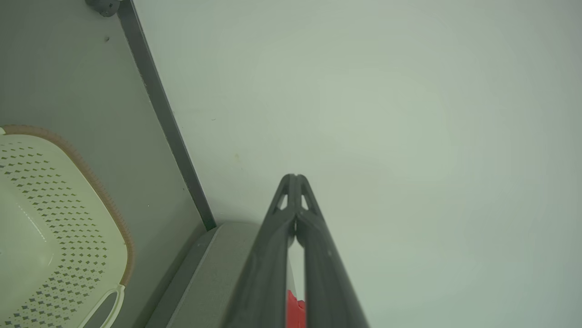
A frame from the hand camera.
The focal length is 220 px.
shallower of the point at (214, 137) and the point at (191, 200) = point at (214, 137)
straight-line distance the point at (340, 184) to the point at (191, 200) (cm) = 51
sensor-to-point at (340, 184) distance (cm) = 66
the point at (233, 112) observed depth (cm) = 60
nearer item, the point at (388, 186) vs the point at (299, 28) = point at (299, 28)
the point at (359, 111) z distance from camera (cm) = 55
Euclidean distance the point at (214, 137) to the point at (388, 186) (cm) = 51
